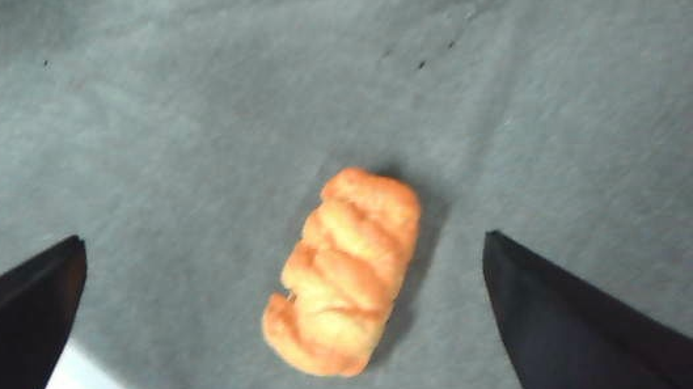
- More than 2.9 cm wide: is that true of the lumpy golden-orange bread? (Y/N)
- Y
- I'd like the distance from the camera to the lumpy golden-orange bread. Use cm.
- Roughly 29.7 cm
- If you measured the lumpy golden-orange bread with a tape, what would you get along its longest side (cm)?
- Roughly 10.4 cm
